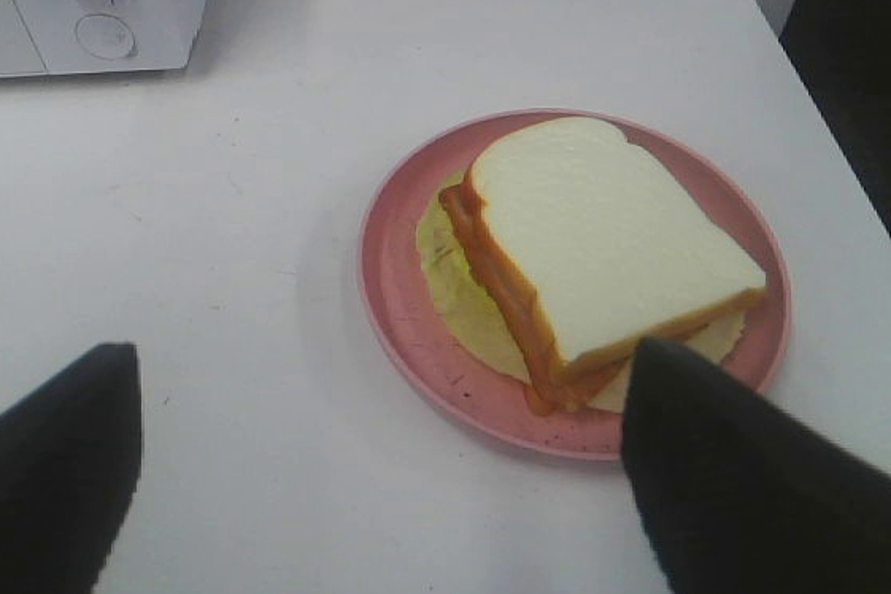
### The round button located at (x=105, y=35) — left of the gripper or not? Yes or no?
yes

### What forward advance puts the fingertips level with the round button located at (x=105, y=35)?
40.6 cm

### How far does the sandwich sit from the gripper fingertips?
26.9 cm

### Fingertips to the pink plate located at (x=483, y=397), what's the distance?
26.2 cm

